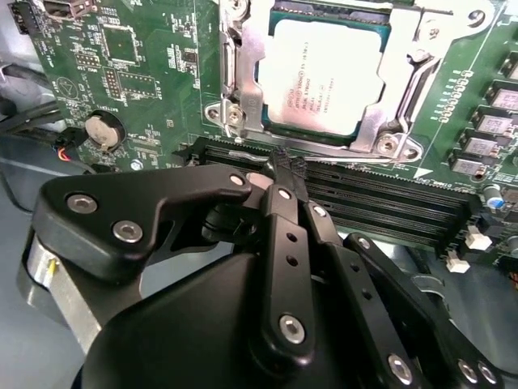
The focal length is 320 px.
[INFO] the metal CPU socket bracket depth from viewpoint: 0.109 m
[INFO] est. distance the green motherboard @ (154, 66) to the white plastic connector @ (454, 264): 0.175 m
